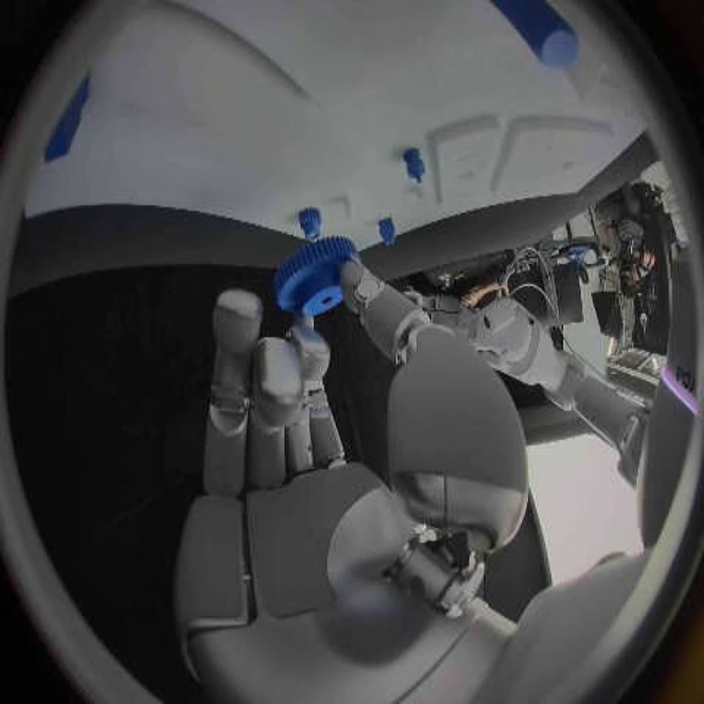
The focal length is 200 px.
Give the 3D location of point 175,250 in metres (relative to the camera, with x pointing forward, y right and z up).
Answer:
(0.145, -0.168, 0.079)

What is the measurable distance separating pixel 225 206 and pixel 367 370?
122.4 cm

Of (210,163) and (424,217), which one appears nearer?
(210,163)

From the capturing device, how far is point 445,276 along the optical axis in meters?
1.62

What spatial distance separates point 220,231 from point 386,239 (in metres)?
0.18

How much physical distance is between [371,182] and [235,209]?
4.47 inches

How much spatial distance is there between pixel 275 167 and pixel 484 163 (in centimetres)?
17.5

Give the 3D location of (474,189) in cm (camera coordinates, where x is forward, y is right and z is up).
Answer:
(16.6, 14.3, 14.3)

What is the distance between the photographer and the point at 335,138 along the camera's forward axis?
0.10m

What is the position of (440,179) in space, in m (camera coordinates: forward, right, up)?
(0.149, 0.090, 0.129)

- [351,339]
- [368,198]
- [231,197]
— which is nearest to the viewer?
[231,197]

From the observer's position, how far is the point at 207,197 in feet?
0.34

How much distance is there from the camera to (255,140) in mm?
80

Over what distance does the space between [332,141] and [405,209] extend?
0.14 m

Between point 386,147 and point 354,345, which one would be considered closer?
point 386,147

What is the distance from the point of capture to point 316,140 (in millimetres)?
93

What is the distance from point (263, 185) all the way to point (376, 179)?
3.60 inches

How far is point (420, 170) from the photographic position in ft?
0.38

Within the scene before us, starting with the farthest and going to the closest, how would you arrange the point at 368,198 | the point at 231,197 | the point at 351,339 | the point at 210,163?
the point at 351,339, the point at 368,198, the point at 231,197, the point at 210,163

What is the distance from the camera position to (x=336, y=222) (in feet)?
0.67

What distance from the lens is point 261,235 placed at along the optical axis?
19.3 centimetres

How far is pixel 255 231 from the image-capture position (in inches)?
7.13

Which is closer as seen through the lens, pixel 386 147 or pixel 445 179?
pixel 386 147
